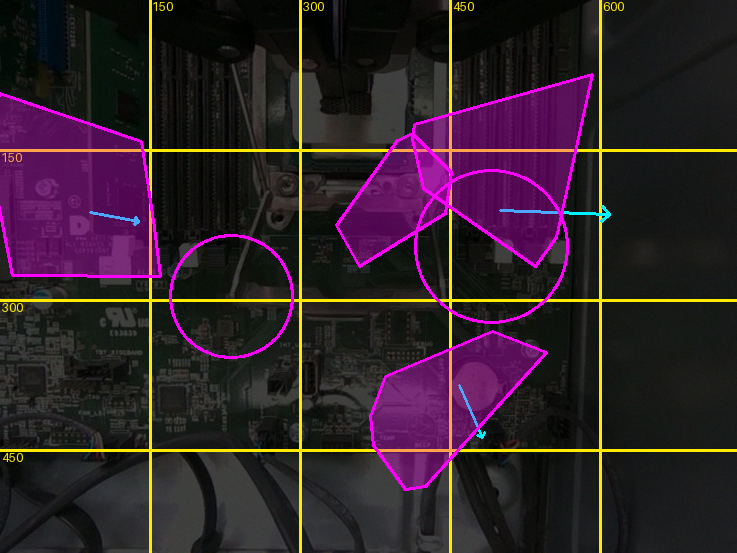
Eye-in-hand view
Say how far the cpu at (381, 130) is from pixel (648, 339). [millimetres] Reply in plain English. Estimated: 113 mm.
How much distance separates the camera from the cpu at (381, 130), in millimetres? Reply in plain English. The cpu at (381, 130) sits about 168 mm away.
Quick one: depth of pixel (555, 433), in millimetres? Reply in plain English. That's 178 mm.
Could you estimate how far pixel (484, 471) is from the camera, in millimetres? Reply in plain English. It's roughly 200 mm from the lens.
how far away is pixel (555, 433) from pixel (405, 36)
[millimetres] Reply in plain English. About 153 mm, straight-line.
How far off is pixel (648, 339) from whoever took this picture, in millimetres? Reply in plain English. Looks like 139 mm.
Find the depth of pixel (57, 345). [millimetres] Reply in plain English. That's 185 mm.
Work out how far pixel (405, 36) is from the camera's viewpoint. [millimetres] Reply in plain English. It's 105 mm away.
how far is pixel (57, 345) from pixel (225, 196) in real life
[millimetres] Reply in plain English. About 93 mm, straight-line.
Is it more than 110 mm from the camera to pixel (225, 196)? yep
